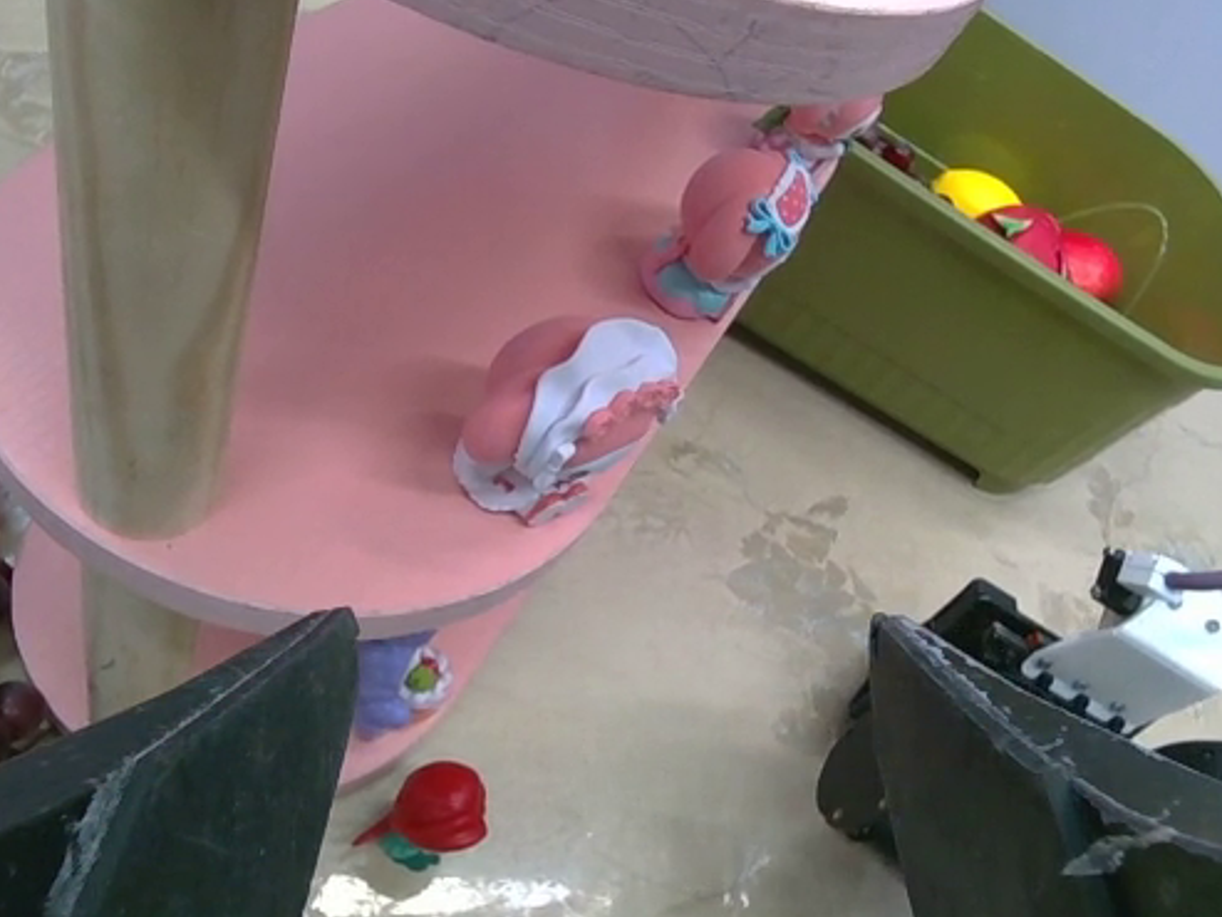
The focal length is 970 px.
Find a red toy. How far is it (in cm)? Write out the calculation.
Pixel: (437, 806)
Endpoints: (399, 793), (466, 849)
Size in the image = √((466 - 399)² + (849 - 793)²) = 87 px
Physical size ≈ 3.2 cm
Distance from the camera = focal length · physical size / size in the image = 970 · 3.2 / 87 = 35.7 cm
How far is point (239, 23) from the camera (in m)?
0.12
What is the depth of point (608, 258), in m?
0.33
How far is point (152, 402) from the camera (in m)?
0.17
